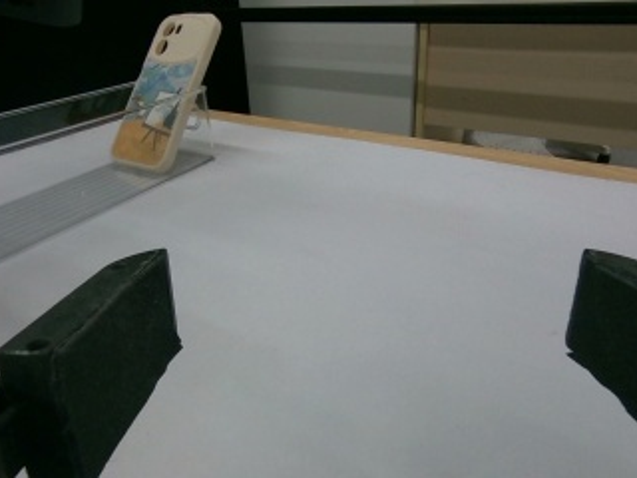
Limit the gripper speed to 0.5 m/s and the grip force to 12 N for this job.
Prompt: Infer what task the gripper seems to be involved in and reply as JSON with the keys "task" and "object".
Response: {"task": "placing a phone case on a display stand or picking it up from one", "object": "phone case"}

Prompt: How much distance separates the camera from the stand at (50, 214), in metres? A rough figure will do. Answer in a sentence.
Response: The image puts the stand at (50, 214) at a depth of 0.36 meters.

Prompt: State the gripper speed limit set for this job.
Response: 0.5 m/s

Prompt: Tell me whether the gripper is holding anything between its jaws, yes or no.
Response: No, it's empty.

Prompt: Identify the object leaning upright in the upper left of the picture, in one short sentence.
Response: It is a cream phone case with a blue and orange picture on it.

